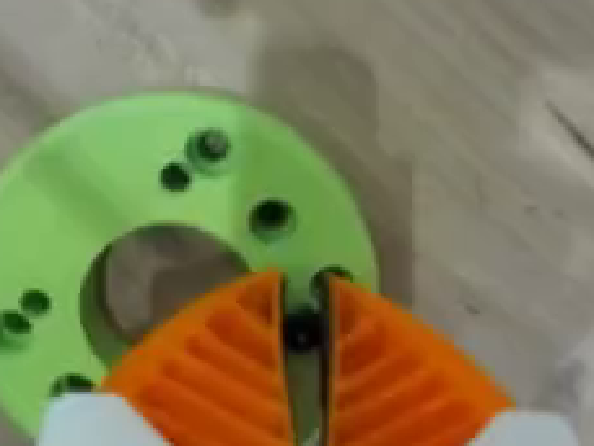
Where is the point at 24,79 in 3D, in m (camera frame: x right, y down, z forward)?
(-0.060, -0.032, 0.213)

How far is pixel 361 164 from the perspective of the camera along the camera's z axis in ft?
0.720

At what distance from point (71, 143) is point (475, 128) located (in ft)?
0.296

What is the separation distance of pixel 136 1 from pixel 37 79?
1.10 inches

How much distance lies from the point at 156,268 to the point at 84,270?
0.021 metres

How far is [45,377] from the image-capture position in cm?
20.6

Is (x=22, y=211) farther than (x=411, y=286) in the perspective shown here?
No

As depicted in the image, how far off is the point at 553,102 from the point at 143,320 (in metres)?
0.107

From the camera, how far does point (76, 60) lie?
21.3 cm

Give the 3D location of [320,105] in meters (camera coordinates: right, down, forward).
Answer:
(0.005, -0.026, 0.217)

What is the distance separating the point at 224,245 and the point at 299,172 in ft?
0.092

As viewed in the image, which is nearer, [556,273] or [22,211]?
[22,211]

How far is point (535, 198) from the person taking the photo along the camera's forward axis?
0.729ft

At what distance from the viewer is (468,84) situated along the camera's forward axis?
217 mm

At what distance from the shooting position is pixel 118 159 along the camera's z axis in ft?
0.664

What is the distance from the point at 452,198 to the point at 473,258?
15mm

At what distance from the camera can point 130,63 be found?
0.701ft

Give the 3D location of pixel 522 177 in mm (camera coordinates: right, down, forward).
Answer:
(52, -10, 221)

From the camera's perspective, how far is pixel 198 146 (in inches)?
8.06

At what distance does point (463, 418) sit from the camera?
0.154 meters
